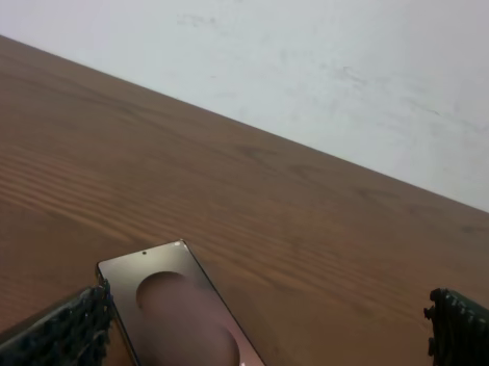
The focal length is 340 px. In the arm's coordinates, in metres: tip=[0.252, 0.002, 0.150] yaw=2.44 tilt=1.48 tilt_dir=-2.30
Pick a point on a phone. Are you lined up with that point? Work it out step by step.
Phone: at (185, 338)
Going straight down, the gripper lands: below the picture
Offset right in the picture ≈ -0.015 m
Offset up in the picture ≈ 0.086 m
Picture right, in the arm's axes = (cos(yaw), sin(yaw)) = (cos(2.44), sin(2.44)) = (-0.764, 0.645)
Picture up, in the arm's axes = (-sin(yaw), cos(yaw)) = (-0.645, -0.764)
Move = offset right × picture right + offset up × picture up = -0.015 × (-0.764, 0.645) + 0.086 × (-0.645, -0.764) = (-0.044, -0.075) m
New position = tip + move = (0.252, 0.002) + (-0.044, -0.075) = (0.208, -0.073) m
Length of the move = √((-0.044)² + (-0.075)²) = 0.087 m
Lined up (within 0.02 m)? 0.087 ≥ 0.02, so no
